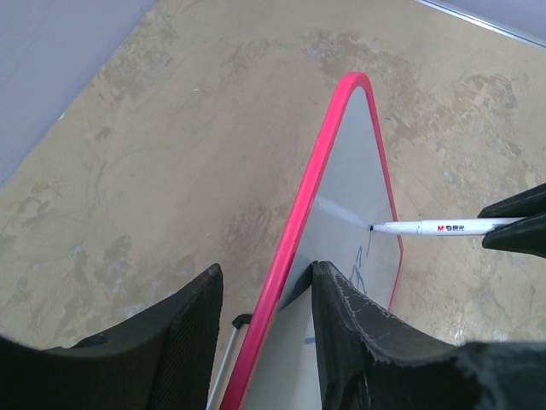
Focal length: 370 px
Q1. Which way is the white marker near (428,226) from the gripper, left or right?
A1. right

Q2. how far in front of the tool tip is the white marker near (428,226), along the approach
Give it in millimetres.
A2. 57 millimetres

